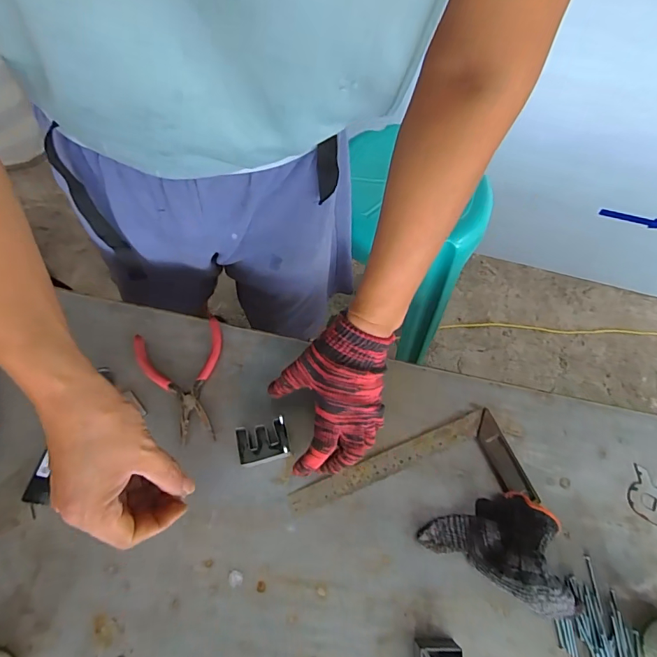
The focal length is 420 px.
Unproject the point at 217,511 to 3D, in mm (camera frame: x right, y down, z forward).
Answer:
(-117, 192, 441)

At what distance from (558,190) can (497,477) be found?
1.724m

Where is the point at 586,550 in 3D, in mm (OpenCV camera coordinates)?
(276, 238, 450)

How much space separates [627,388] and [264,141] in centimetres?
149.0

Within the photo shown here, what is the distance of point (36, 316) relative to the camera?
28.7 cm

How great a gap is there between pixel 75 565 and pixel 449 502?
39.0cm

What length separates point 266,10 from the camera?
19.8 cm

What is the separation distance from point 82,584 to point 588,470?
55.2cm

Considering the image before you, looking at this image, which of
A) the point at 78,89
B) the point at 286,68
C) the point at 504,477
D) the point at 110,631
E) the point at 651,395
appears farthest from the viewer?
the point at 651,395

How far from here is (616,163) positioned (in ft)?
5.461

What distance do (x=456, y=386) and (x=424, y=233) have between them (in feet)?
0.718

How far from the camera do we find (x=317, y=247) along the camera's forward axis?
0.579 m

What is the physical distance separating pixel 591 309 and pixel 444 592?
129.4cm

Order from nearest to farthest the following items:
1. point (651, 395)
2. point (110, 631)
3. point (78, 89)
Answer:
point (78, 89), point (110, 631), point (651, 395)

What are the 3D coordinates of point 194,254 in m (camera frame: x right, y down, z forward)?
(-0.172, -0.095, 0.539)

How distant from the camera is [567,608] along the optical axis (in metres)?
0.385

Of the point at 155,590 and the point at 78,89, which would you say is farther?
the point at 155,590

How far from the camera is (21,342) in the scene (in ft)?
0.903

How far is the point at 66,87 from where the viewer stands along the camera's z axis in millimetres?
256

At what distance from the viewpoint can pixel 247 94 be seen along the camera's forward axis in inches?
9.99

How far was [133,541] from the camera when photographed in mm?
313

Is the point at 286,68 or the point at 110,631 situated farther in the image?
the point at 110,631

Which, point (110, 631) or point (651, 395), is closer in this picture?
point (110, 631)
